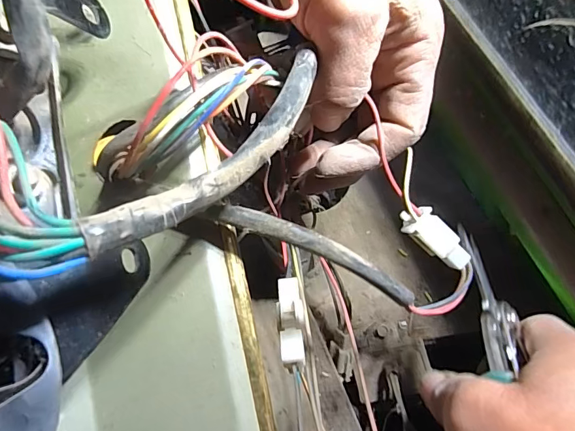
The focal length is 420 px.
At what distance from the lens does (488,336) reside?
0.197 metres

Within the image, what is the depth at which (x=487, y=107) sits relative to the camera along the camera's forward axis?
0.242 metres

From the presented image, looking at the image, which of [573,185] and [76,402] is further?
[573,185]

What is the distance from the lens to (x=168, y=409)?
156 mm

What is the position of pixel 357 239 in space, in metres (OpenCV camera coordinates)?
(0.054, 0.019, 0.328)

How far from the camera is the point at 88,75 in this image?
17.6cm

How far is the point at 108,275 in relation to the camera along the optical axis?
0.412ft

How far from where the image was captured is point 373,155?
20.4 centimetres

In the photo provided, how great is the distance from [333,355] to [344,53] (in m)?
0.205

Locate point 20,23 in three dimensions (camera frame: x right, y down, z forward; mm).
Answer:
(-64, -46, 97)

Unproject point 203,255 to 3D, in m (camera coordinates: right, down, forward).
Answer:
(-0.033, 0.016, 0.164)

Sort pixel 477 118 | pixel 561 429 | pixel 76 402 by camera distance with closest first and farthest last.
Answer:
pixel 561 429
pixel 76 402
pixel 477 118

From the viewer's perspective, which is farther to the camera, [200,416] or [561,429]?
[200,416]

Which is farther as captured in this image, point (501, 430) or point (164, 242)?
point (164, 242)

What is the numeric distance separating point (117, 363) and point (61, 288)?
0.058m

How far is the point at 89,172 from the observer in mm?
171

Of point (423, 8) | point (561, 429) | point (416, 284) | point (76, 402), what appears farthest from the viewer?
point (416, 284)

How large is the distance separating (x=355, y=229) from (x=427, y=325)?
8.7 centimetres

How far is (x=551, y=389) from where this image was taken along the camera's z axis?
0.460 ft

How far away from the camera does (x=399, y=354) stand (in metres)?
0.296

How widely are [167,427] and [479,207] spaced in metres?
0.276

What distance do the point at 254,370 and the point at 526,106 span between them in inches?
6.98

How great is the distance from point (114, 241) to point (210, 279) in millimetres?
71
